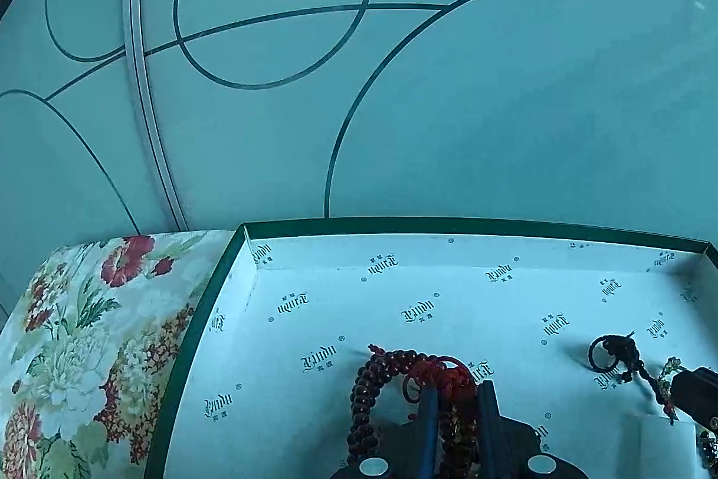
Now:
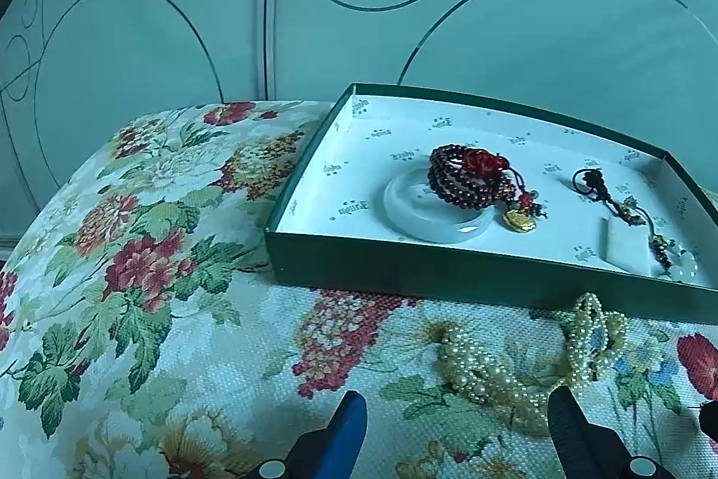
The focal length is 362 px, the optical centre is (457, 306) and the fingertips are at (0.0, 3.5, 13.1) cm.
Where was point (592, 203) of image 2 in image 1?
[617, 387]
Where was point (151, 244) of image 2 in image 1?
out of view
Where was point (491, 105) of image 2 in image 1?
[453, 227]
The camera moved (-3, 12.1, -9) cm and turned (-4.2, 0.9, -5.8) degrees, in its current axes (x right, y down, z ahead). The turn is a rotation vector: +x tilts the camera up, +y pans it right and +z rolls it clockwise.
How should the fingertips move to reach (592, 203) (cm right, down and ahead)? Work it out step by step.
Same point in image 1: (617, 387)
Lens distortion: too large to triangulate
Estimated depth ≈ 27.0 cm
Right of the camera ≈ 10.8 cm
Down from the camera ≈ -8.3 cm
Offset = (right, down, depth) − fingertips = (10.8, -8.3, 27.0) − (0.0, 3.5, 13.1) = (10.8, -11.8, 13.9) cm
Between the fingers? no
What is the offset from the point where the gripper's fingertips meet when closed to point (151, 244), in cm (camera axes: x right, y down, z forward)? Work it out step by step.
Same point in image 1: out of view, so can't triangulate
Estimated depth ≈ 16.4 cm
Right of the camera ≈ -19.2 cm
Down from the camera ≈ -3.9 cm
Offset = (right, down, depth) − fingertips = (-19.2, -3.9, 16.4) − (0.0, 3.5, 13.1) = (-19.2, -7.4, 3.3) cm
Between the fingers? no
